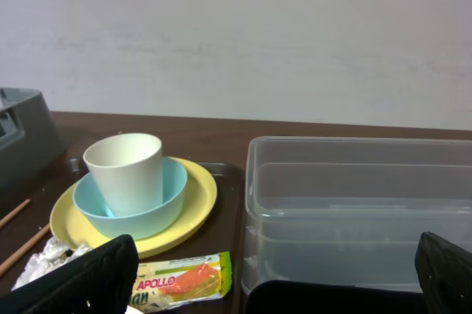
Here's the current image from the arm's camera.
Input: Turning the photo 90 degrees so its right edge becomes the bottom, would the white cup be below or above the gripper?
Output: above
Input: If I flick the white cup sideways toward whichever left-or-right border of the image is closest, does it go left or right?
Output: left
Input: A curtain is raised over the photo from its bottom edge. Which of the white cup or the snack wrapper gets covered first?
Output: the snack wrapper
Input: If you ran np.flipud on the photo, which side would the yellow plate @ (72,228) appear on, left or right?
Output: left
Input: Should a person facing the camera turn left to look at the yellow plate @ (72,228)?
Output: no
